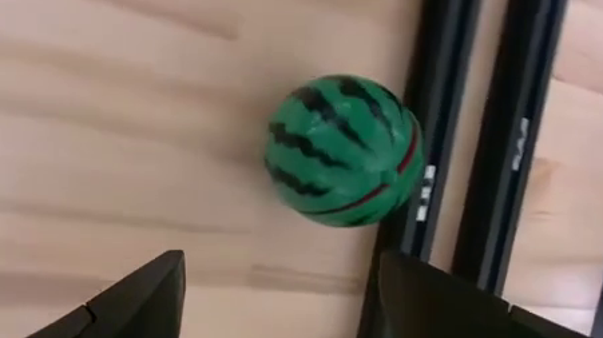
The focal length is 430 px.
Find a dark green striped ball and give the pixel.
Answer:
[342,150]

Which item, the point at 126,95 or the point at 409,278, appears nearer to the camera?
the point at 409,278

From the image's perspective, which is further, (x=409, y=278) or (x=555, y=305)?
(x=555, y=305)

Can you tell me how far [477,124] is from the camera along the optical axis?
0.245 metres

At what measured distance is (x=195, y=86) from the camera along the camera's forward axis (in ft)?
0.613

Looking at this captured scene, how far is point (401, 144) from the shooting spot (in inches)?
6.54

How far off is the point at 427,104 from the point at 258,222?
0.325ft

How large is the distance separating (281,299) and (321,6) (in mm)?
141

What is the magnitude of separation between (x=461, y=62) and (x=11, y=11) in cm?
19.8

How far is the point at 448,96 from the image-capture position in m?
0.222

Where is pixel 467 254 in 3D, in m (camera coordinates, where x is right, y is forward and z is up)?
(0.086, 0.238, -0.045)

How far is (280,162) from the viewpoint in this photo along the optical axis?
169mm

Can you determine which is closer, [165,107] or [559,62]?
[165,107]

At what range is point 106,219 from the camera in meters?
0.174

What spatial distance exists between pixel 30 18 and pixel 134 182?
0.075m

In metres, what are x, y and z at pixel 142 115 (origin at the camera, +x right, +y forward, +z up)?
(-0.067, 0.178, 0.023)

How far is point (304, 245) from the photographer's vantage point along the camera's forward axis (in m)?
0.214

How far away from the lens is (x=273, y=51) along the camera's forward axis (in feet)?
0.658
